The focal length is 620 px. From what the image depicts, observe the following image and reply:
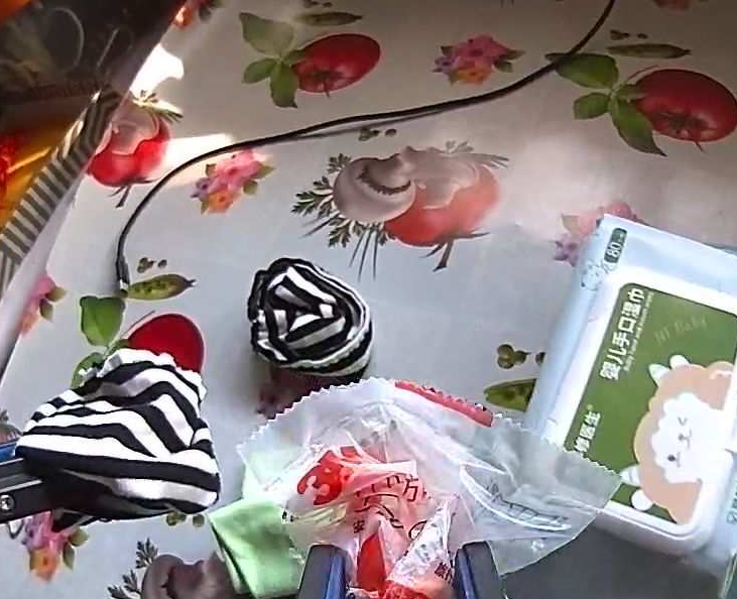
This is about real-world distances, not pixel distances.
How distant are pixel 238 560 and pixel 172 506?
110 millimetres

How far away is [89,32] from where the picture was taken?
0.540 metres

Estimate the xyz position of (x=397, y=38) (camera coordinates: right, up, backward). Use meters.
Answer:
(0.020, 0.197, -0.437)

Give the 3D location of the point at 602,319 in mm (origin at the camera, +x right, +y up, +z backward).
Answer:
(84, -5, -212)

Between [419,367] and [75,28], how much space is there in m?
0.496

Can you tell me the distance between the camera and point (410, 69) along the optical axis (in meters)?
0.413

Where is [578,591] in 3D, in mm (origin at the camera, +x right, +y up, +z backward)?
(72, -98, -185)

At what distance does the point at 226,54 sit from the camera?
1.499 feet

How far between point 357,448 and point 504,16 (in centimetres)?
39.5

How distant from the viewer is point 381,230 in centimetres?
34.5

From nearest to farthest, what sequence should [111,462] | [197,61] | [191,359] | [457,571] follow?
[457,571]
[111,462]
[191,359]
[197,61]

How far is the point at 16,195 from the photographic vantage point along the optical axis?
52.4 centimetres

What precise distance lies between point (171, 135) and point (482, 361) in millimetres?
296

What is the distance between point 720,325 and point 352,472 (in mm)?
151

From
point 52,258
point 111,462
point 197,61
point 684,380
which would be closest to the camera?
point 111,462

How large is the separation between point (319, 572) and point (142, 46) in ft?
2.043

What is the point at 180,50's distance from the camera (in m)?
0.441

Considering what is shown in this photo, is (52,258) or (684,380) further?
(52,258)

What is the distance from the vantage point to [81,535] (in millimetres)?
312

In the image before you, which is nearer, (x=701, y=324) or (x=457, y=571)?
(x=457, y=571)

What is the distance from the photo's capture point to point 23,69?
0.538 m

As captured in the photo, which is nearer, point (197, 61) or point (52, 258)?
point (52, 258)

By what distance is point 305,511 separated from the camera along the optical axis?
0.391 feet
